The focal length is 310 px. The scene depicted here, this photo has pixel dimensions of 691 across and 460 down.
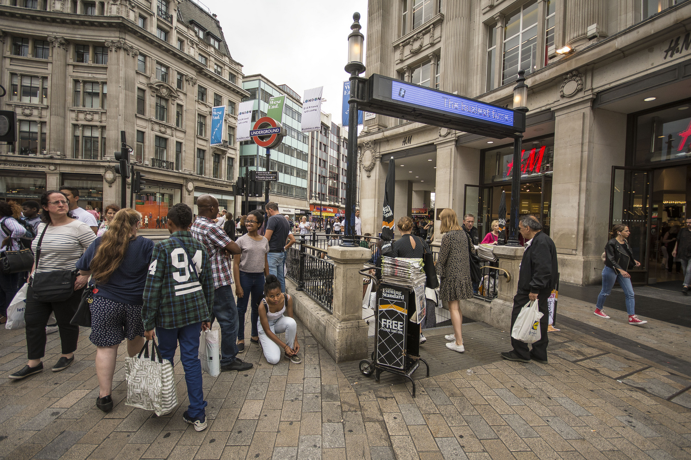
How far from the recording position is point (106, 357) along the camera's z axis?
9.57 feet

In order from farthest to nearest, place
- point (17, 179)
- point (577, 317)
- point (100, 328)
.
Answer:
point (17, 179)
point (577, 317)
point (100, 328)

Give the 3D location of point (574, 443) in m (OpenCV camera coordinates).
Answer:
(1.95, 1.82, 2.62)

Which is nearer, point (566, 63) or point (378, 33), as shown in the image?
point (566, 63)

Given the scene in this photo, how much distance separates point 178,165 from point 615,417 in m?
39.5

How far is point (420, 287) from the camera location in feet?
12.1

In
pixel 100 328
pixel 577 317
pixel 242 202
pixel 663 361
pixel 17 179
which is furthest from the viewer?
pixel 242 202

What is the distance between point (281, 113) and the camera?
13281 millimetres

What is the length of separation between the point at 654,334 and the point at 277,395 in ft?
20.5

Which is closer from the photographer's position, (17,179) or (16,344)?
(16,344)

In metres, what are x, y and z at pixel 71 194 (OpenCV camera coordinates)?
(-4.17, -0.53, 4.67)

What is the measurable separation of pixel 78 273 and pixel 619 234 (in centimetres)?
877

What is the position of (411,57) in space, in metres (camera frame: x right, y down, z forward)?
(3.51, -9.14, 16.30)

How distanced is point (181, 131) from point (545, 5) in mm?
35219

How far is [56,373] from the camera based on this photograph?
11.9ft

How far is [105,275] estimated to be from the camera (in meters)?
2.81

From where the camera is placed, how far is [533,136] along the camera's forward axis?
11.5 meters

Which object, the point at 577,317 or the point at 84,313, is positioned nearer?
the point at 84,313

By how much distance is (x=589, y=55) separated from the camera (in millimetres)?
8555

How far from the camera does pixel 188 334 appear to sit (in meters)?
2.81

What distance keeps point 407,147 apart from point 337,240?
718 centimetres

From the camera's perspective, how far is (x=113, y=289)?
2.88 meters

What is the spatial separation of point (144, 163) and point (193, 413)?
1365 inches
